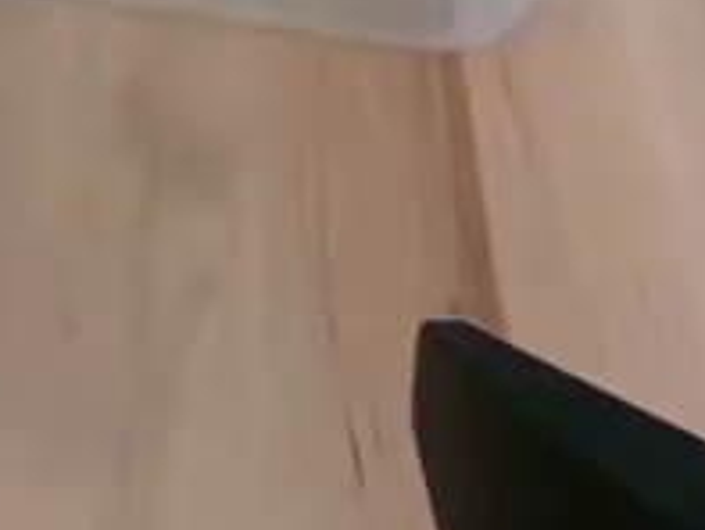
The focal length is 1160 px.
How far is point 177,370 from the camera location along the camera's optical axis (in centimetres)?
21.1

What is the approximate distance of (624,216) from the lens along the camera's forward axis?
0.840 ft

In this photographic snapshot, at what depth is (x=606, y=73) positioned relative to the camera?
0.904 ft

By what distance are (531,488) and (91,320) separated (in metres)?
0.14

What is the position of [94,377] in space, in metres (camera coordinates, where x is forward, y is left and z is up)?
(0.206, 0.047, -0.020)

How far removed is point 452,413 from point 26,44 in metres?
0.17

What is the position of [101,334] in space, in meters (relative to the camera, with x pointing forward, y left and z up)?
(0.211, 0.046, -0.013)

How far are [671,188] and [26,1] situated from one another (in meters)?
0.14

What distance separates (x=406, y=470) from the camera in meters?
0.21

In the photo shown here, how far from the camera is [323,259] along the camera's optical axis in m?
0.23

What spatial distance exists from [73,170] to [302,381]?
6.1 cm

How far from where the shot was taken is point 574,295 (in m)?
0.24

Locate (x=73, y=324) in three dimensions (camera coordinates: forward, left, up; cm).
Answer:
(21.0, 5.2, -1.1)

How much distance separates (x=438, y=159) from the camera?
0.824 ft

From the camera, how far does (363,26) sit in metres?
0.26

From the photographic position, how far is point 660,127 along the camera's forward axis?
27.1cm
